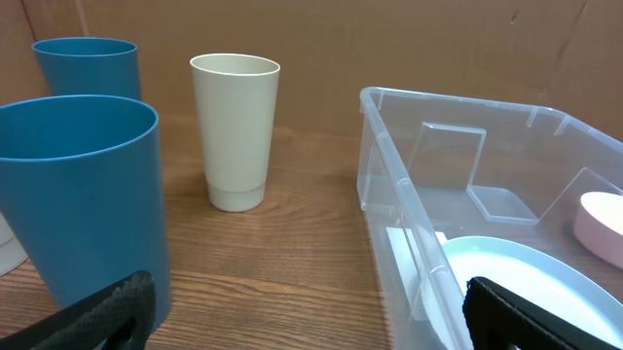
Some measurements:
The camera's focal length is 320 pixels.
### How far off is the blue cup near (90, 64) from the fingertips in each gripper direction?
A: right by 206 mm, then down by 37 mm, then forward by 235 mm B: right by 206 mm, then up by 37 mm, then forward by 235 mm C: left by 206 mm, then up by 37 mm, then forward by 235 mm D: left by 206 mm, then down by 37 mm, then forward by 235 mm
C

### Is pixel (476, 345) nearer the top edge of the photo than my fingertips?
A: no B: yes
A

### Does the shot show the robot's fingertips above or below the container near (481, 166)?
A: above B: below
B

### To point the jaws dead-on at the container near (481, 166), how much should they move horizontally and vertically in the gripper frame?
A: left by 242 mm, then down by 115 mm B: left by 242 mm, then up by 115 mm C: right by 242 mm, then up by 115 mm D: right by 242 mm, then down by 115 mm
D

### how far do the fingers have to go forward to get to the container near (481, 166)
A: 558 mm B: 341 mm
B

